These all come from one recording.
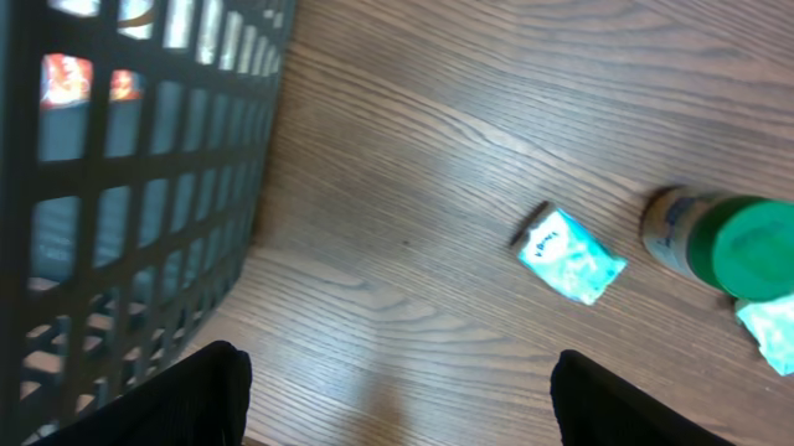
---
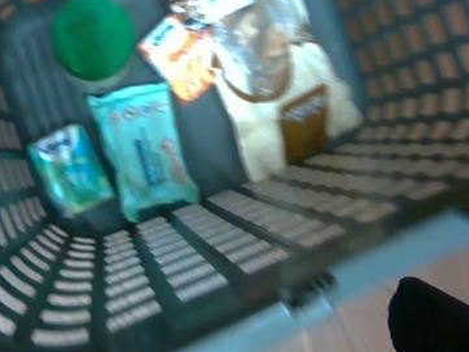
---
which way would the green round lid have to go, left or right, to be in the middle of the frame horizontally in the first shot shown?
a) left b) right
a) left
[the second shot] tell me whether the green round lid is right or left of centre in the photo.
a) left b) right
a) left
